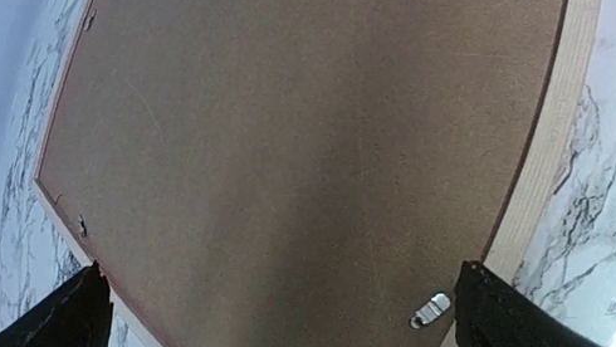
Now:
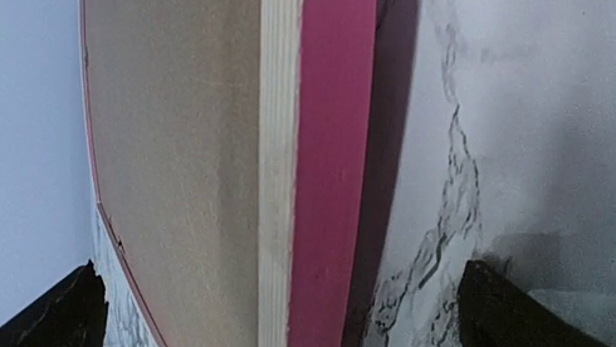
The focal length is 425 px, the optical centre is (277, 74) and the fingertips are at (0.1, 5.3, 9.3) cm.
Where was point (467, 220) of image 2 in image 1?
[591, 140]
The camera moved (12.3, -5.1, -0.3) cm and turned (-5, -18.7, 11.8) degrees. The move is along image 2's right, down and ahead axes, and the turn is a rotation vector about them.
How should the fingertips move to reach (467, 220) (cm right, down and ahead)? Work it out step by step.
In image 1: (591, 140)
Lens distortion: too large to triangulate
Depth by eye ≈ 9.6 cm
Right of the camera ≈ 4.8 cm
Down from the camera ≈ 3.7 cm
From the fingertips = (right, down, depth) - fingertips = (4.8, 3.7, 9.6) - (0.1, 5.3, 9.3) = (4.7, -1.6, 0.3) cm
Between the fingers? maybe
